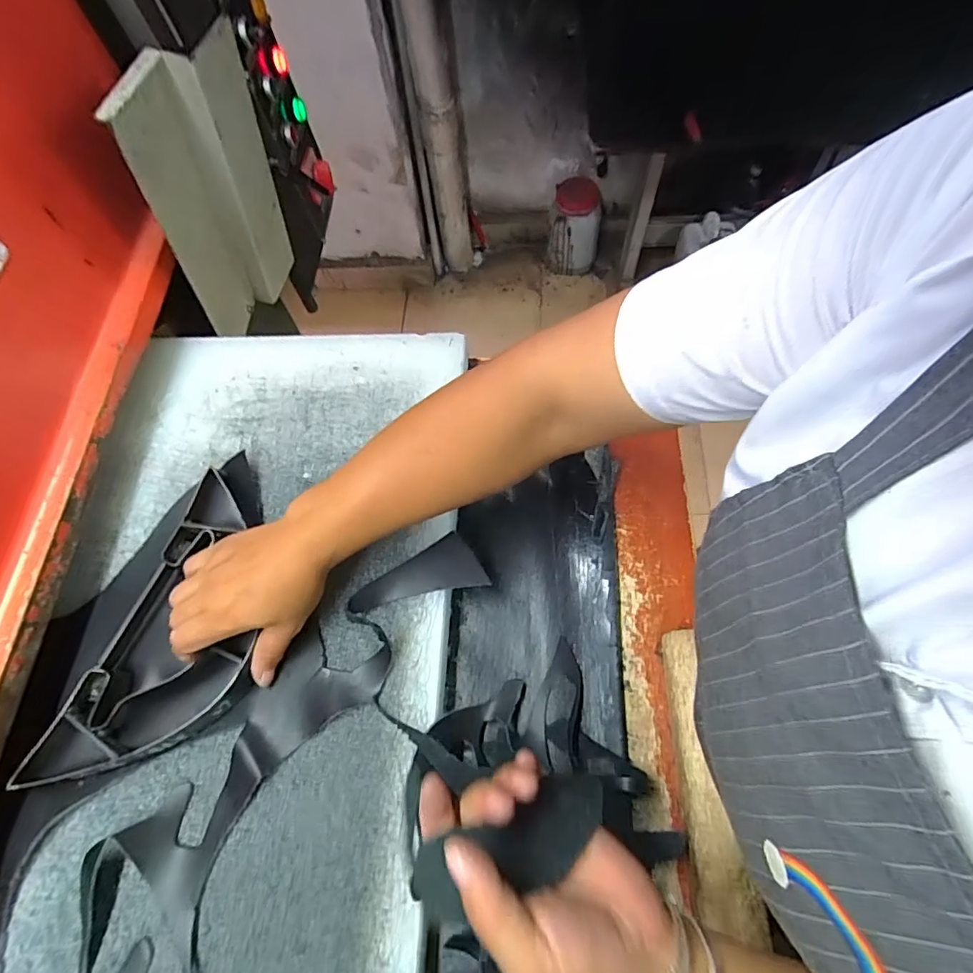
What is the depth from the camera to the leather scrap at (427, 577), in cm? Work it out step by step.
Edges: (347, 606), (487, 573)
Physical span parallel to the image plane: about 12.7 cm
Apparent span = sqrt((487 - 347)^2 + (606 - 573)^2) = 144 px
Focal length: about 530 px
Distance = focal length * physical span / apparent span = 530 * 12.7 / 144 = 46.7 cm
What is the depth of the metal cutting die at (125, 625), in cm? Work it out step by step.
Edges: (242, 452), (88, 776)
Physical span parallel to the image plane: about 29.5 cm
Apparent span = sqrt((242 - 88)^2 + (776 - 452)^2) = 359 px
Distance = focal length * physical span / apparent span = 530 * 29.5 / 359 = 43.6 cm
